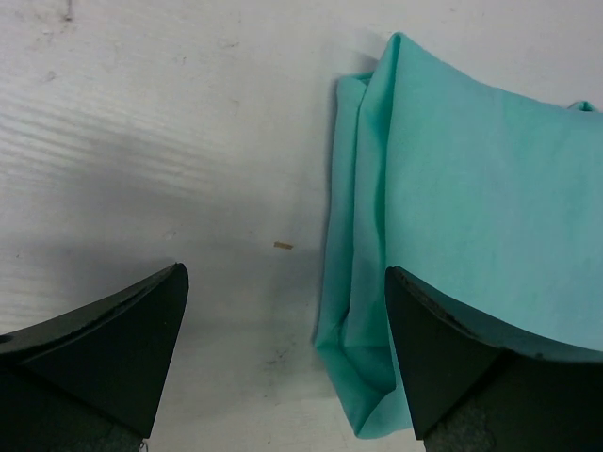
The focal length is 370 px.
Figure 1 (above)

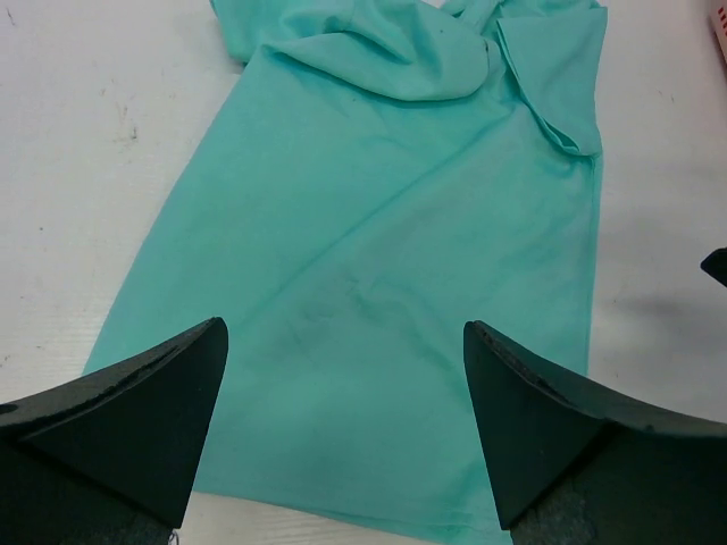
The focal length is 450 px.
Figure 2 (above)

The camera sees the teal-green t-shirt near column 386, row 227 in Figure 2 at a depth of 37 cm.
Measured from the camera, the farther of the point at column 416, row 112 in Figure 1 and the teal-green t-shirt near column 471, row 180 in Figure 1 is the teal-green t-shirt near column 471, row 180 in Figure 1.
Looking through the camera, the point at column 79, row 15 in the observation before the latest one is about 13 cm away.
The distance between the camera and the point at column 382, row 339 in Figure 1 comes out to 18 cm.
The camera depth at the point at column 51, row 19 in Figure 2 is 35 cm.
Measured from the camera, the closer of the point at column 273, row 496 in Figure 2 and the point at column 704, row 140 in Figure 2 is the point at column 273, row 496 in Figure 2.
